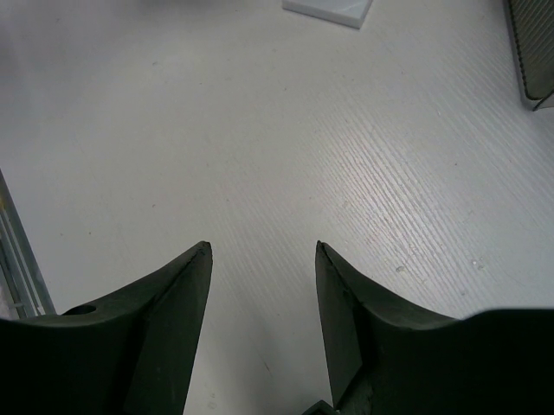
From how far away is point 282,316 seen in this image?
0.271 m

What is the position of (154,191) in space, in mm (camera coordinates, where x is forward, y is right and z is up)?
(313, -114, 20)

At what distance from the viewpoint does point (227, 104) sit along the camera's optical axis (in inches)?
12.23

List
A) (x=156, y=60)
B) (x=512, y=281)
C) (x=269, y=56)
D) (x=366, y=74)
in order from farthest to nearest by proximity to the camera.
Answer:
1. (x=156, y=60)
2. (x=269, y=56)
3. (x=366, y=74)
4. (x=512, y=281)

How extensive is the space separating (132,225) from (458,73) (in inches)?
12.14

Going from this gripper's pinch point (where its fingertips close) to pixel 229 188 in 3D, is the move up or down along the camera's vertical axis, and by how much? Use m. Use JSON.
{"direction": "up", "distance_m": 0.038}

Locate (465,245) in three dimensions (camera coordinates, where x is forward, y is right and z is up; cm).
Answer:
(25.0, 14.0, -2.5)

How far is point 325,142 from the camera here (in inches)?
11.23

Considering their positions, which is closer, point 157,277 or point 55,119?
point 157,277

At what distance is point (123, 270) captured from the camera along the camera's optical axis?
0.308 m

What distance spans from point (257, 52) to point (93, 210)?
216 mm

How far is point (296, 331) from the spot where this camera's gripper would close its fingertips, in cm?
14.2

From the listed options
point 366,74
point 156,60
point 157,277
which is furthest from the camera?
point 156,60

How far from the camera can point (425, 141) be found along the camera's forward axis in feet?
0.878

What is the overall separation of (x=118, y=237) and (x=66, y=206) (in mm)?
70

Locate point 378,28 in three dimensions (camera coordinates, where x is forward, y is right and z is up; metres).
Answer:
(0.290, 0.087, 0.159)

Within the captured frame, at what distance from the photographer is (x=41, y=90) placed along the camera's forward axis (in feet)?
1.185

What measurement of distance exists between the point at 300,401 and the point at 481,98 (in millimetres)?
274

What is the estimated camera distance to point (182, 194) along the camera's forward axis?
1.006 ft

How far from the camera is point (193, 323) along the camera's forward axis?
11.8 cm

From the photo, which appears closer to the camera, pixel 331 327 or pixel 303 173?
pixel 331 327

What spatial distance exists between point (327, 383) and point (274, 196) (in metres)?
0.152

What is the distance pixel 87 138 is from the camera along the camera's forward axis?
339mm

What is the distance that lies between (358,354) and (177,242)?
0.822 ft

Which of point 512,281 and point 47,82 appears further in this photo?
point 47,82

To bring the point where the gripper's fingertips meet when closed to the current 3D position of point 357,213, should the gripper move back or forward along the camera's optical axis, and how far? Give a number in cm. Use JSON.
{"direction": "forward", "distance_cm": 12.1}

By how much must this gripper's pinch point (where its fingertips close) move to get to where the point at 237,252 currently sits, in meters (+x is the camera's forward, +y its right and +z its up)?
(0.138, -0.027, -0.017)
